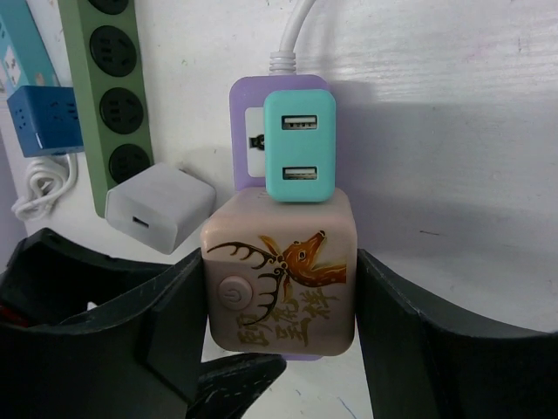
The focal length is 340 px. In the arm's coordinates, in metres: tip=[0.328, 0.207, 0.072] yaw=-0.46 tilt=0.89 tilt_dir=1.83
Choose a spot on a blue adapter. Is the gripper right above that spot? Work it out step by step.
Blue adapter: pixel (299, 117)
Going straight down, the gripper lands at: (282, 256)
Offset right in the image ≈ 0.015 m
Offset up in the image ≈ 0.058 m
Image right, in the arm's axes = (cos(yaw), sin(yaw)) = (cos(-0.46), sin(-0.46)) = (0.896, -0.444)
Image up, in the arm's axes = (-sin(yaw), cos(yaw)) = (0.444, 0.896)
Move = offset right · image right + offset up · image up = 0.015 · (0.896, -0.444) + 0.058 · (0.444, 0.896) = (0.039, 0.045) m
New position = tip + move = (0.328, 0.207) + (0.039, 0.045) = (0.367, 0.252) m
Length of the move = √(0.039² + 0.045²) = 0.060 m
Lined up (within 0.02 m)? 0.060 ≥ 0.02, so no
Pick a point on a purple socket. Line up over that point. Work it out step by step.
Purple socket: pixel (250, 91)
Going straight down, the gripper lands at: (282, 256)
Offset right in the image ≈ -0.024 m
Offset up in the image ≈ 0.069 m
Image right, in the arm's axes = (cos(yaw), sin(yaw)) = (cos(-0.46), sin(-0.46)) = (0.896, -0.444)
Image up, in the arm's axes = (-sin(yaw), cos(yaw)) = (0.444, 0.896)
Move = offset right · image right + offset up · image up = -0.024 · (0.896, -0.444) + 0.069 · (0.444, 0.896) = (0.009, 0.072) m
New position = tip + move = (0.328, 0.207) + (0.009, 0.072) = (0.337, 0.279) m
Length of the move = √(0.009² + 0.072²) = 0.073 m
Lined up already (within 0.02 m)? 0.073 ≥ 0.02, so no
